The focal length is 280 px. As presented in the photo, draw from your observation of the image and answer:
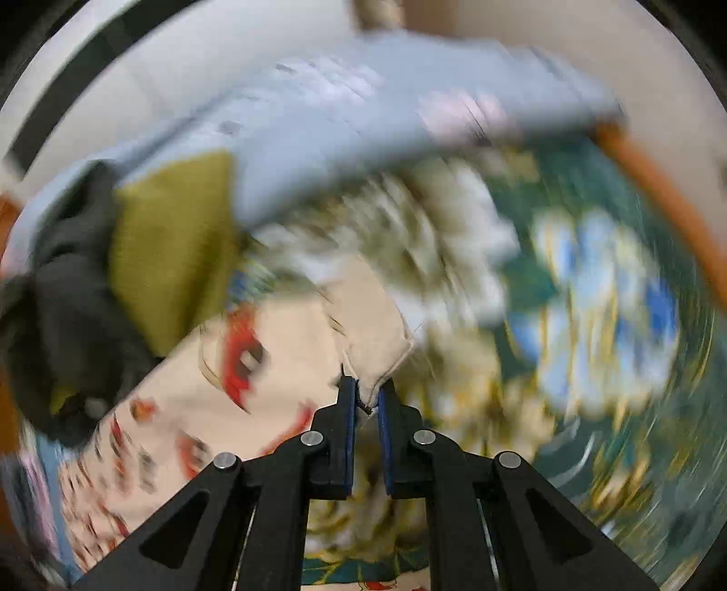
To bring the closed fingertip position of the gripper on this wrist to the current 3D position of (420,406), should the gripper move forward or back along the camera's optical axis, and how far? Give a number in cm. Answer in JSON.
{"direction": "forward", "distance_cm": 4.1}

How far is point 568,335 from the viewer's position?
157 mm

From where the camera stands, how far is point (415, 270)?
21.0cm

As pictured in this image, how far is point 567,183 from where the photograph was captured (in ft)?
0.662

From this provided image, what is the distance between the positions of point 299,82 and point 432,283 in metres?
0.441

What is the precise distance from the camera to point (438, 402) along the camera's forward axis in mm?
168

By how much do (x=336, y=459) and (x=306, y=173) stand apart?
9.96 inches

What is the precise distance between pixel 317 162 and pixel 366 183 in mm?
53

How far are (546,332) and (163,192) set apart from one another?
0.385 metres

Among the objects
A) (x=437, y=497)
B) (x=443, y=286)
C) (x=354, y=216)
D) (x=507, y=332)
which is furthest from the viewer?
(x=354, y=216)

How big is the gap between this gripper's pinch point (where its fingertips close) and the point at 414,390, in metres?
0.059

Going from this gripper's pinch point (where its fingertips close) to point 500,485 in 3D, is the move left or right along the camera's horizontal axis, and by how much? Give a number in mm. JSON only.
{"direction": "right", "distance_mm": 33}

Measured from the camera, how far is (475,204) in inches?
8.58

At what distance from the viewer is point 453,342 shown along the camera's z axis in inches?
7.13

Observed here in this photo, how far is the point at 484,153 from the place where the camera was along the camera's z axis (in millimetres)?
238

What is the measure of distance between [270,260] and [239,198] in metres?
0.080

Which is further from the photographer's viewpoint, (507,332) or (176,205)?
(176,205)

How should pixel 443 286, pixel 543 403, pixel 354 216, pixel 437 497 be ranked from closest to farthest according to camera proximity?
pixel 437 497 → pixel 543 403 → pixel 443 286 → pixel 354 216

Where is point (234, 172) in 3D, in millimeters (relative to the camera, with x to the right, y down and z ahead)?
(-142, -155, 260)

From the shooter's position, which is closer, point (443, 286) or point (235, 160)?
point (443, 286)

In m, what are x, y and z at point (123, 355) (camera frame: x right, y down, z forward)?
(-0.236, 0.042, 0.199)

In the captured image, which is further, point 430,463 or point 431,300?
point 431,300

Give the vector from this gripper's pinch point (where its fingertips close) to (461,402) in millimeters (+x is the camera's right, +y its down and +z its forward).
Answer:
(62, 21, 35)

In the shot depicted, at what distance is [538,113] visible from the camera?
19.4cm

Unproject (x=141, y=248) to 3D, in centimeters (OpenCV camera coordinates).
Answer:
(-22.0, -6.4, 21.0)

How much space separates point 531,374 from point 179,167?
404 millimetres

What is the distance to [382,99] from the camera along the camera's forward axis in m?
0.238
